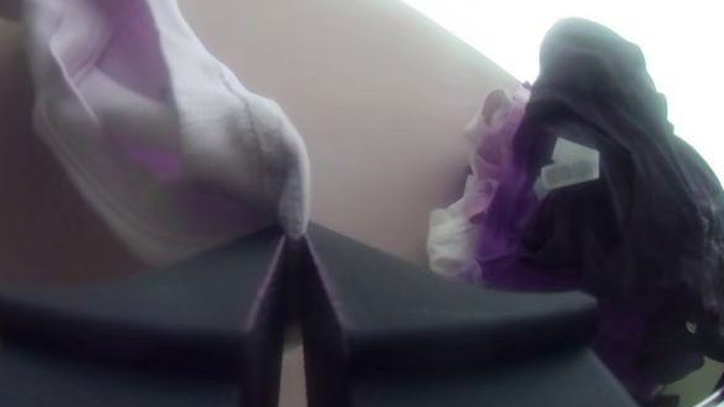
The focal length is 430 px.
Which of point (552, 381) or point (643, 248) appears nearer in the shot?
point (552, 381)

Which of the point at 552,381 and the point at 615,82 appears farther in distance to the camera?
the point at 615,82

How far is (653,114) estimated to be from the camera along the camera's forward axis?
0.292 m

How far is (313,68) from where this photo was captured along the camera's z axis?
1.487 ft

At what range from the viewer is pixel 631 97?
292mm

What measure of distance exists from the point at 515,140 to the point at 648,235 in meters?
0.139

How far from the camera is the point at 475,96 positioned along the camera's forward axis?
50.7cm

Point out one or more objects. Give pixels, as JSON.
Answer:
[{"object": "shirt", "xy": [198, 122]}]

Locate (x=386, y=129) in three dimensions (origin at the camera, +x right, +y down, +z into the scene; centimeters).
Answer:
(2.7, -7.8, 45.1)

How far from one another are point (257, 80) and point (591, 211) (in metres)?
0.344

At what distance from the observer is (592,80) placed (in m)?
0.296

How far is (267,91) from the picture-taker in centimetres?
42.7

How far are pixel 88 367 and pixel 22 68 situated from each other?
0.486 metres

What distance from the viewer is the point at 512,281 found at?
0.925 feet

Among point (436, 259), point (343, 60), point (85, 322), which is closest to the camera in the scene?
point (85, 322)

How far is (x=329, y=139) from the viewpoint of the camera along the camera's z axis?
42.7 centimetres

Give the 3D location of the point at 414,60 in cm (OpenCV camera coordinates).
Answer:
(6.7, -17.3, 50.1)

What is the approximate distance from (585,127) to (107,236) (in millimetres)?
399
